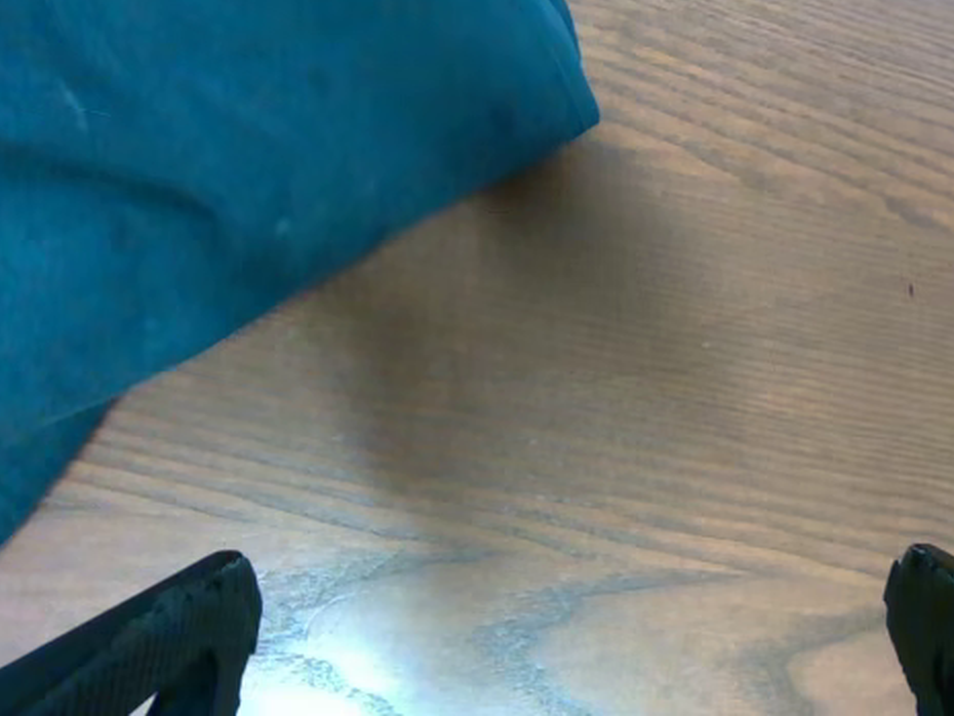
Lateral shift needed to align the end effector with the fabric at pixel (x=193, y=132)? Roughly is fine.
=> 12 cm left.
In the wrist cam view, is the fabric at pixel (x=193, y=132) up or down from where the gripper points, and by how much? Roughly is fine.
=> 4 cm up.
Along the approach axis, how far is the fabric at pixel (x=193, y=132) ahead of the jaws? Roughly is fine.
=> Approx. 14 cm.
